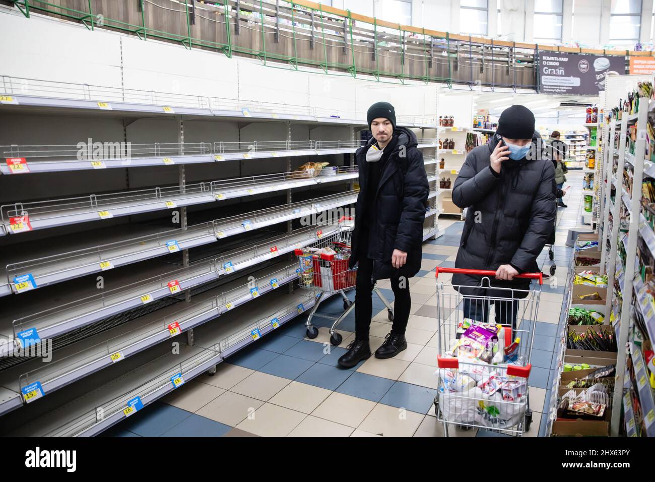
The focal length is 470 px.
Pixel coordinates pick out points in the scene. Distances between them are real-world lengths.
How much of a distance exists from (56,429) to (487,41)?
14.6m

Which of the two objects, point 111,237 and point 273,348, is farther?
point 273,348

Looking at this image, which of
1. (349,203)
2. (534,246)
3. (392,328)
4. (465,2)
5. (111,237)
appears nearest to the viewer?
(534,246)

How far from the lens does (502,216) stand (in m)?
2.59

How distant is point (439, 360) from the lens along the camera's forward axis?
2084mm

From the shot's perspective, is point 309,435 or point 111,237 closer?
point 309,435

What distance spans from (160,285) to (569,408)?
2520 mm

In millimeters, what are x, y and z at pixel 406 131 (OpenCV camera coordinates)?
(573, -793, 3420)

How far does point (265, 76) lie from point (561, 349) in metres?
4.39

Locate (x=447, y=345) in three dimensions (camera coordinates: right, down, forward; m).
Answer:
(0.89, 0.77, 3.49)

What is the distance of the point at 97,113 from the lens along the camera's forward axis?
2975 millimetres

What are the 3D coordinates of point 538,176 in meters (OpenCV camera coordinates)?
(1.14, -0.35, 2.54)

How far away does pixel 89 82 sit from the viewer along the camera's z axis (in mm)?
3719

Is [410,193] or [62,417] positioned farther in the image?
[410,193]

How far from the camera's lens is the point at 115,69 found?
3906 mm

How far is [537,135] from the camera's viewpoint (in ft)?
9.25

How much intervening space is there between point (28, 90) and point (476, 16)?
20485 mm

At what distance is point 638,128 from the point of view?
211cm

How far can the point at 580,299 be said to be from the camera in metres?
3.83

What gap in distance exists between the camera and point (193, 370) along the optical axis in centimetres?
324

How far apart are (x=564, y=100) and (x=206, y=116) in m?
16.2

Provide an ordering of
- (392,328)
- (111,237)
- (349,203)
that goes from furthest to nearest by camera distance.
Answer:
(349,203) > (392,328) > (111,237)

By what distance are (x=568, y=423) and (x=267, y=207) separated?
307 centimetres
